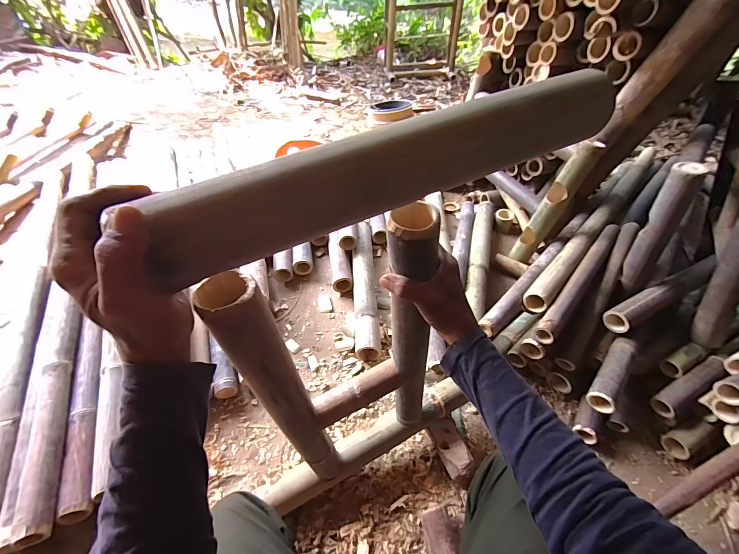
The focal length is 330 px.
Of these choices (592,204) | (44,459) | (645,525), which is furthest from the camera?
(592,204)

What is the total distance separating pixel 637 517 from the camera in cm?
28.8

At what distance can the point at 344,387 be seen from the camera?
1.917 ft

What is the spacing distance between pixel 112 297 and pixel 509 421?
378mm

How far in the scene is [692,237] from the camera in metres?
1.395

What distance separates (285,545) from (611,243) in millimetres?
1246

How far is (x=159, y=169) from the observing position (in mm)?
1627

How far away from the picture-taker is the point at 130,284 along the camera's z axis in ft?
0.725

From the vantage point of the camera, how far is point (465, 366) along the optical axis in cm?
40.6

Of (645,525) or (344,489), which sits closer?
(645,525)

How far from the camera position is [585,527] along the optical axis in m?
0.299

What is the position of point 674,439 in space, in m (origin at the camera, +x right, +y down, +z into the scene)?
(0.785, 0.420, 0.858)

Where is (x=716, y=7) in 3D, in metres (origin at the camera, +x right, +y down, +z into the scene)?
(0.838, -0.652, 0.804)

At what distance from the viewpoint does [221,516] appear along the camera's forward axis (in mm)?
538

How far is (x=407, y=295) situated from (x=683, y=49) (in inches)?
44.81

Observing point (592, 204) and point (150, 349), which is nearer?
point (150, 349)

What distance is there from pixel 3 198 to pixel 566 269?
2.208 metres

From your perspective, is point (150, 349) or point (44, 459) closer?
point (150, 349)

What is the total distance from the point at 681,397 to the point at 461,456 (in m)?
0.616

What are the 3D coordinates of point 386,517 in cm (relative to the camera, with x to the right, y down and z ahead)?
(3.9, 54.7, 75.8)

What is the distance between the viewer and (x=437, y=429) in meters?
0.855

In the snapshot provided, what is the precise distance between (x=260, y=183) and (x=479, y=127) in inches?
8.38

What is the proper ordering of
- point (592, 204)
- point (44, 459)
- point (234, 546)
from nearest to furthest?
point (234, 546), point (44, 459), point (592, 204)
